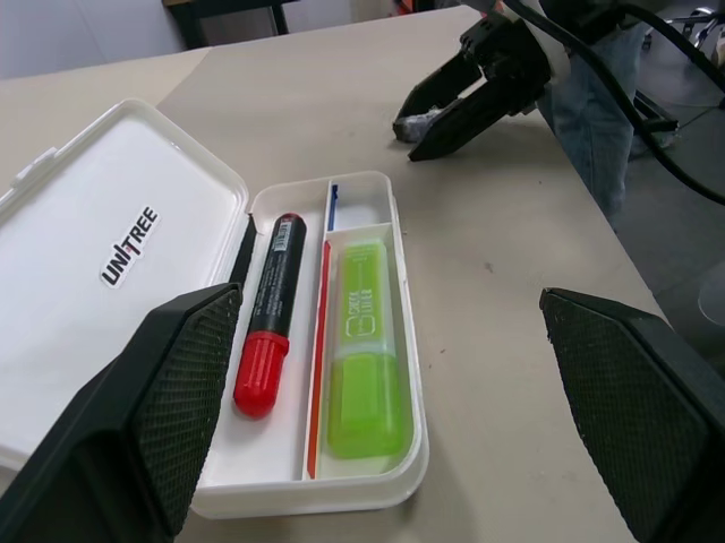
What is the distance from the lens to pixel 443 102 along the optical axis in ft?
1.06

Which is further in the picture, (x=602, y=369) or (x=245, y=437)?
(x=245, y=437)

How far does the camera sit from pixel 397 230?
0.23m

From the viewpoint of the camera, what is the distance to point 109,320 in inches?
6.41

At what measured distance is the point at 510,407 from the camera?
0.531ft

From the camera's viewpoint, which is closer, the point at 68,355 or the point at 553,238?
the point at 68,355

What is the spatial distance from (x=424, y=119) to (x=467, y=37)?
0.186ft

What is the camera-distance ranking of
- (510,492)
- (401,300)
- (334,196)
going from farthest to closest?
(334,196)
(401,300)
(510,492)

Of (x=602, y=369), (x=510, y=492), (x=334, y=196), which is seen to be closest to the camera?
(x=602, y=369)

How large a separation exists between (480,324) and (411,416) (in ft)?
0.19

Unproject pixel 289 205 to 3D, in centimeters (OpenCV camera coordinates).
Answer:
(-4.5, -4.2, 27.7)

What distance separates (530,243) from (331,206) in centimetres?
11.2

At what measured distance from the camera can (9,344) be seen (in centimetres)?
13.2

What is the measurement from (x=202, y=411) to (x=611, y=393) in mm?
70

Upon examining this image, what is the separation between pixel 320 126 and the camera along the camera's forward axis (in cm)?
36.5

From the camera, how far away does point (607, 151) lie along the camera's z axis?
1.01m

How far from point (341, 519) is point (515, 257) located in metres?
0.14

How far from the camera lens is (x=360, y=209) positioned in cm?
26.5

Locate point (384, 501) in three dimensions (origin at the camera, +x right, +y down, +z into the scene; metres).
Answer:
(0.007, 0.072, 0.139)

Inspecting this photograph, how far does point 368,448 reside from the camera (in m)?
0.15

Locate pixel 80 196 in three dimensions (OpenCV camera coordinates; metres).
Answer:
(-0.116, -0.032, 0.181)

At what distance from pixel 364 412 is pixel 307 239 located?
12.4cm
